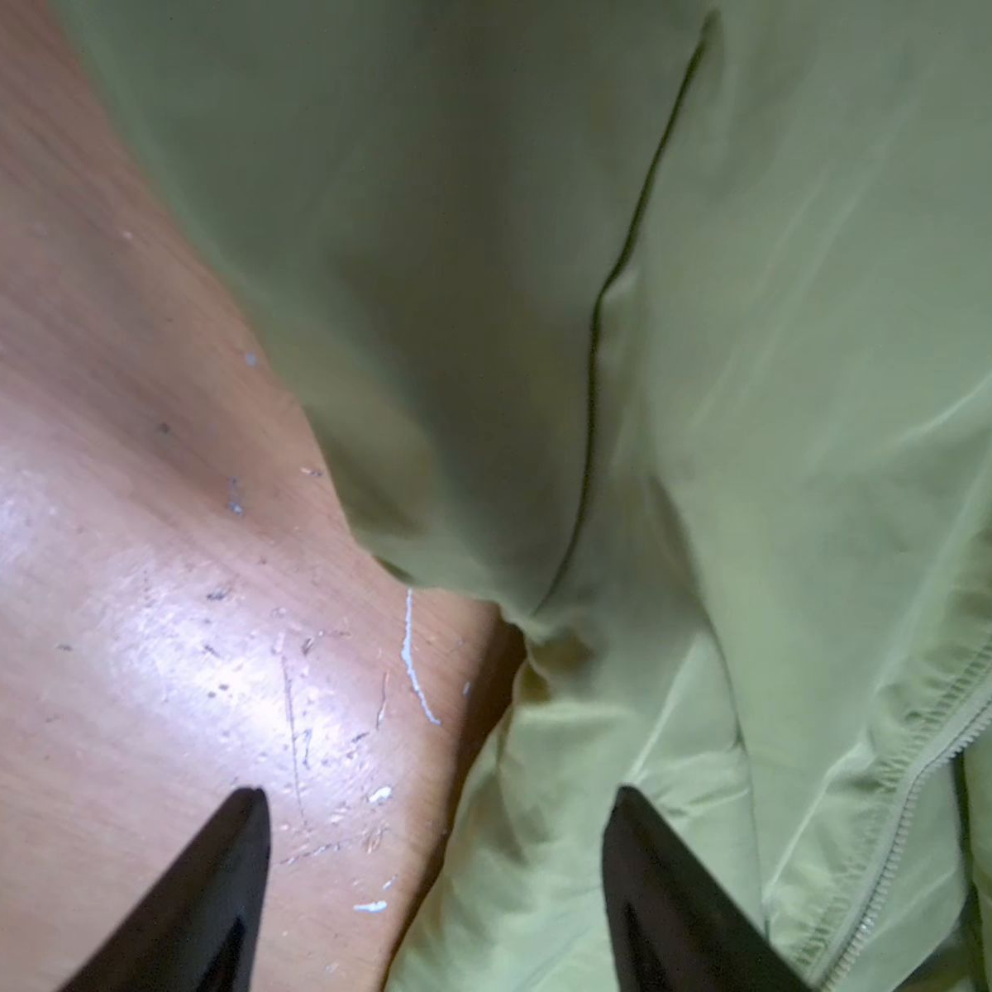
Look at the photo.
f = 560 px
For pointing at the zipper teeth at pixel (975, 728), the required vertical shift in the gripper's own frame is down.
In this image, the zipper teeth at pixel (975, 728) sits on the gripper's right.
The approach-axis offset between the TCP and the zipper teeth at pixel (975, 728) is 8.2 cm.
